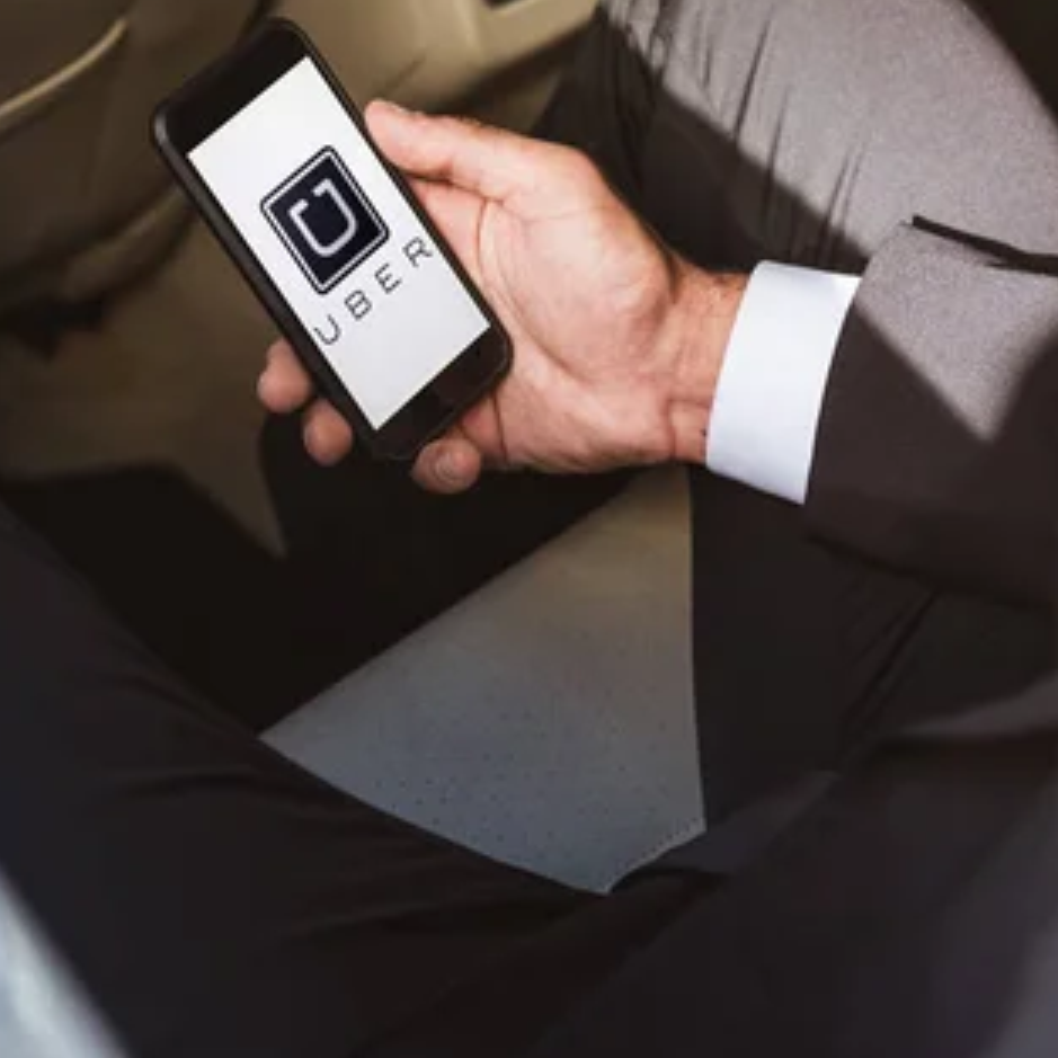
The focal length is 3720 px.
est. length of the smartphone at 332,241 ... 0.15 m
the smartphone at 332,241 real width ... 0.06 m
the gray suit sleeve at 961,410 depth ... 1.19 m
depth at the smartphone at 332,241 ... 1.29 m
